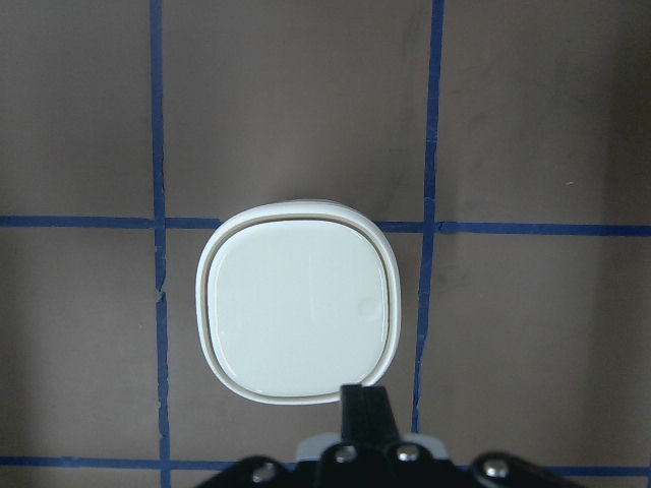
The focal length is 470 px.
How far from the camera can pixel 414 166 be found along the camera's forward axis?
1.226 feet

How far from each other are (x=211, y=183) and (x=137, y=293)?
110 millimetres

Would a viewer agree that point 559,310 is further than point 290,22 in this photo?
Yes

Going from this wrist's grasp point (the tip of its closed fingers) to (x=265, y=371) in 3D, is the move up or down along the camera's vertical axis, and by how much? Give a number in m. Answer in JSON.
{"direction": "down", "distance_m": 0.022}

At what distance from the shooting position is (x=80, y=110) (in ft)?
1.210

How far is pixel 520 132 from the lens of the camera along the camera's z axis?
0.371 meters

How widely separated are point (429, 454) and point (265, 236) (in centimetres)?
18.8

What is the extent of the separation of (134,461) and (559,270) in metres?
0.396

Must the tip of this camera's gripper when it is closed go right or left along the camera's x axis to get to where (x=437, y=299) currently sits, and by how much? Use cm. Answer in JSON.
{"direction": "right", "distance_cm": 7.7}

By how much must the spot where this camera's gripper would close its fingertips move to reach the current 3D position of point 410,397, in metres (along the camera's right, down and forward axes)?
(0.056, 0.072, 0.238)

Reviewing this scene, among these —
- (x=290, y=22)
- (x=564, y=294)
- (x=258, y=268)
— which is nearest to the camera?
(x=258, y=268)

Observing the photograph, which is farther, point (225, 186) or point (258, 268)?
point (225, 186)

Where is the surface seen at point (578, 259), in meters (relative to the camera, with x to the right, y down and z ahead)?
(0.201, 0.015, 0.383)

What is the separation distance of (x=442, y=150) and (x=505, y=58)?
0.085 m

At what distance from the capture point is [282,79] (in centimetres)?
36.7

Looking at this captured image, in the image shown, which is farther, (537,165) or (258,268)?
(537,165)

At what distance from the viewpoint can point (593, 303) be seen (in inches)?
15.26

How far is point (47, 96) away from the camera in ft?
1.205

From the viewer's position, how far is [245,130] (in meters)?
0.371

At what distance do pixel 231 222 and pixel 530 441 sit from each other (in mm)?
317

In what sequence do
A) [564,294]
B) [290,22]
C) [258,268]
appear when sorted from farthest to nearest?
[564,294], [290,22], [258,268]

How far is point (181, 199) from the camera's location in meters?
0.378

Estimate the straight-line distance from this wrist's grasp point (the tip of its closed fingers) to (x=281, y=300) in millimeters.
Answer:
138

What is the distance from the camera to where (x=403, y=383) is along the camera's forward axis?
15.60 inches

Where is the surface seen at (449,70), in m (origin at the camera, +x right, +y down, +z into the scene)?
(0.091, -0.132, 0.365)

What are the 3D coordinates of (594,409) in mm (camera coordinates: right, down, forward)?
(224, 144, 399)

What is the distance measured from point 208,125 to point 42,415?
287 mm
